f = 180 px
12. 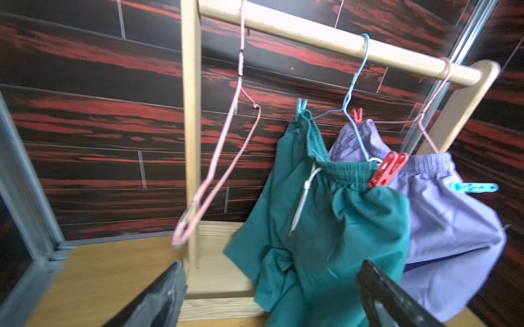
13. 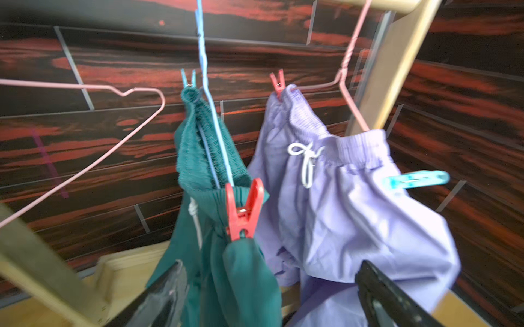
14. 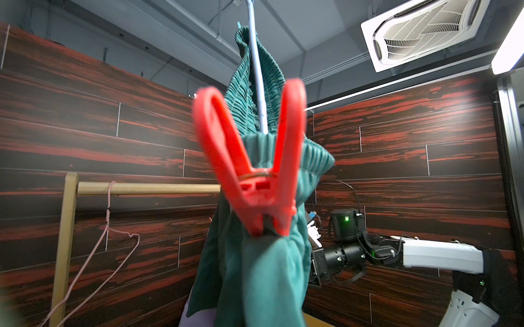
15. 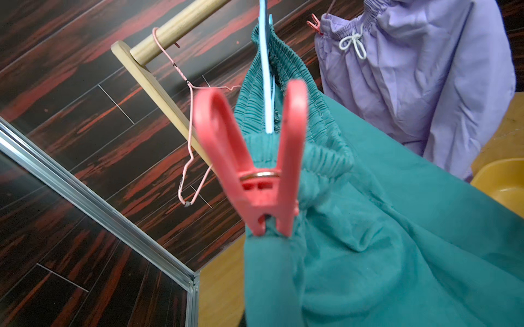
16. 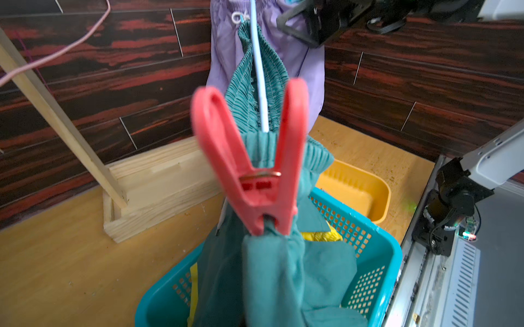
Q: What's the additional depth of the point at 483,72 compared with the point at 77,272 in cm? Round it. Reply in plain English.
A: The extra depth of the point at 483,72 over the point at 77,272 is 12cm.
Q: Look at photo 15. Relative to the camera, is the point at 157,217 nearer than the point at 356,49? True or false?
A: false
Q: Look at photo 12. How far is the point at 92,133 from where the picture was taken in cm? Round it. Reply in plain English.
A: From where the picture was taken, the point at 92,133 is about 41cm away.
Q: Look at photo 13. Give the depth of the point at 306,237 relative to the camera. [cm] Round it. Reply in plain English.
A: The depth of the point at 306,237 is 30cm.
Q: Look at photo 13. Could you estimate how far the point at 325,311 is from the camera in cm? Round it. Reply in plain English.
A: The point at 325,311 appears at a camera distance of 29cm.
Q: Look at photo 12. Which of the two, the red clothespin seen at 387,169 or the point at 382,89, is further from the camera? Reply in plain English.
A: As for the red clothespin seen at 387,169 and the point at 382,89, the farther away is the point at 382,89.
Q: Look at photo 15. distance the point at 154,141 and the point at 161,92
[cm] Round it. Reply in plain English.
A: Straight-line distance, the point at 154,141 to the point at 161,92: 22cm.
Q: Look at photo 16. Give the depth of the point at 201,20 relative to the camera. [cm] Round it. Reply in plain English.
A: The z-distance from the camera to the point at 201,20 is 56cm.
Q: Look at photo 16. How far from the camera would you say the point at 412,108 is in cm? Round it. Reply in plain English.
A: The point at 412,108 appears at a camera distance of 64cm.
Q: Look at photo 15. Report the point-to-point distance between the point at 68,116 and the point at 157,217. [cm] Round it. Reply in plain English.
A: A straight line from the point at 68,116 to the point at 157,217 would be 33cm long.
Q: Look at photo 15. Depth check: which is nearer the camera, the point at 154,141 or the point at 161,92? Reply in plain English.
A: When the point at 154,141 and the point at 161,92 are compared by distance to the camera, the closer is the point at 161,92.
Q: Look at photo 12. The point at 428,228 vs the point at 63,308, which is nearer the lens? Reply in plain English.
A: Of the point at 63,308 and the point at 428,228, the one nearer the lens is the point at 428,228.
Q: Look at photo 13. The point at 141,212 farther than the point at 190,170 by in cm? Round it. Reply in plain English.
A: Seen from the camera, the point at 141,212 lies further off than the point at 190,170 by about 25cm.
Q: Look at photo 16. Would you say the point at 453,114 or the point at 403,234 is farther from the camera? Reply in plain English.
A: Of the point at 453,114 and the point at 403,234, the one farther from the camera is the point at 453,114.
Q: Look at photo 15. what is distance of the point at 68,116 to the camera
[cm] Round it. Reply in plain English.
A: The depth of the point at 68,116 is 44cm.
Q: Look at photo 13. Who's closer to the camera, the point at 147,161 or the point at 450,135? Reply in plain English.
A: Comparing how far the point at 147,161 and the point at 450,135 are from the camera, the nearer is the point at 147,161.
